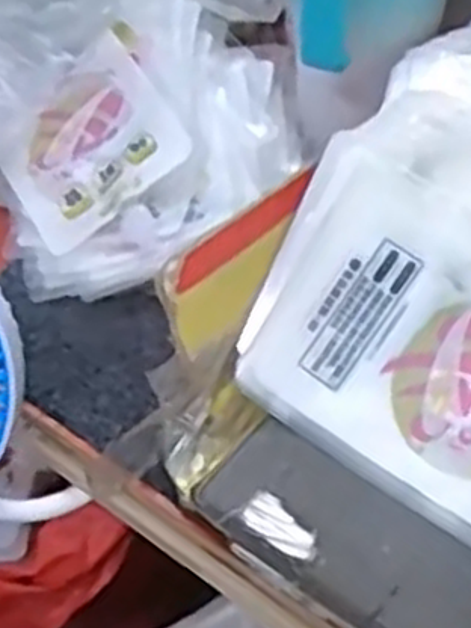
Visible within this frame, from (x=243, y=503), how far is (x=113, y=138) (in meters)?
0.28

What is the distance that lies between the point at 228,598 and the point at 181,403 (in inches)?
5.88

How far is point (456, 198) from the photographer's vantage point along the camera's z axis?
0.50 m

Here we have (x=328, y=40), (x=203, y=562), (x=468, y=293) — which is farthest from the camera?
(x=203, y=562)

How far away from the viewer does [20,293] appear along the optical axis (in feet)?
1.99

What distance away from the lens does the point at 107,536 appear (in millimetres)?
702

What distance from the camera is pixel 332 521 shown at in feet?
1.50

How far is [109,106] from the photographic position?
659 mm

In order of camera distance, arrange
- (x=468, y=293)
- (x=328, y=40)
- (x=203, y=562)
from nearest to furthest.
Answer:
(x=468, y=293), (x=328, y=40), (x=203, y=562)

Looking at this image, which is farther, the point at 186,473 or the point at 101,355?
the point at 101,355

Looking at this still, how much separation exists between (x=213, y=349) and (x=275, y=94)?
0.814 ft

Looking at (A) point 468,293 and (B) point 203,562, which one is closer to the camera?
(A) point 468,293

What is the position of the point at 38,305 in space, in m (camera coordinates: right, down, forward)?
(-0.114, -0.004, 0.598)

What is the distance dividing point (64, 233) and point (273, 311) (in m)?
0.18

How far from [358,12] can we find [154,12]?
16.8 cm

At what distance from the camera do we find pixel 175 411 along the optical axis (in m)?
0.50

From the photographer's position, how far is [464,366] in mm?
481

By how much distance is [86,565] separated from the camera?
2.320 feet

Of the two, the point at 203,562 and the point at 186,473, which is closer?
the point at 186,473

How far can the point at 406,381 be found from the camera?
48.4cm

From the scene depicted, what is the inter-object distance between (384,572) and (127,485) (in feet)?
0.48

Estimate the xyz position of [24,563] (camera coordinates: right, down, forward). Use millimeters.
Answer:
(-150, 179, 724)

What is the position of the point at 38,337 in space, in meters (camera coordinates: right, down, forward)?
(-0.111, 0.014, 0.581)
